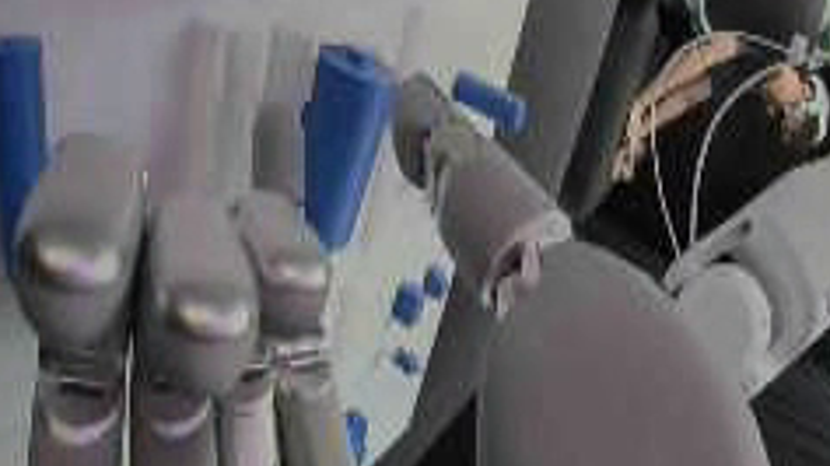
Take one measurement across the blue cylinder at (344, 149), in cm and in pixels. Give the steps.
Physical span ≈ 2.5 cm
Edges: (305, 140), (376, 158)
Span in the image = √((376 − 305)² + (158 − 140)²) = 73 px
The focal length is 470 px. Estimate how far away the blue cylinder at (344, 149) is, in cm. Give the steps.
Depth = focal length × physical span ÷ span in the image = 470 × 2.5 ÷ 73 = 16.1 cm
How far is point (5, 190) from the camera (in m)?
0.090
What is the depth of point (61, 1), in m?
0.096
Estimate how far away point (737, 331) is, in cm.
27.1
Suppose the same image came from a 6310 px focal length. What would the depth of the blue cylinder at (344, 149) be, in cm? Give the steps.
Depth = focal length × physical span ÷ span in the image = 6310 × 2.5 ÷ 73 = 216.1 cm
